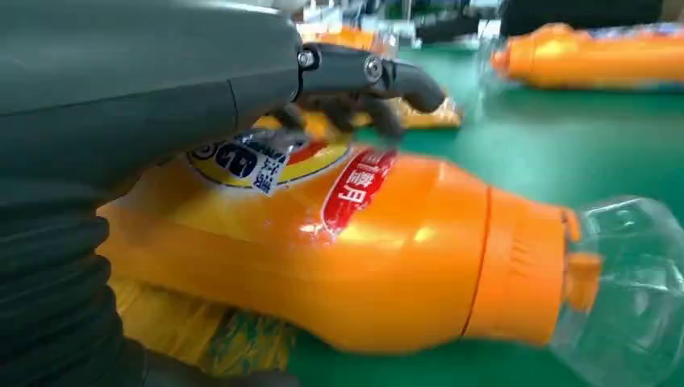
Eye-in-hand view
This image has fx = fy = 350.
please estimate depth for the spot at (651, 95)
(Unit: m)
About 0.409 meters
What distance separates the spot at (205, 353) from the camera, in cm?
About 14.0 centimeters
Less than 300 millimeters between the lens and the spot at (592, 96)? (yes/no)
No
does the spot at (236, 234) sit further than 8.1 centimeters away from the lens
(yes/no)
Yes
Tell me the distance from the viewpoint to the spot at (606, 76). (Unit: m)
About 0.414 meters
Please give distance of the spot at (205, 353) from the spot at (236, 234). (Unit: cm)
About 5.8 centimeters
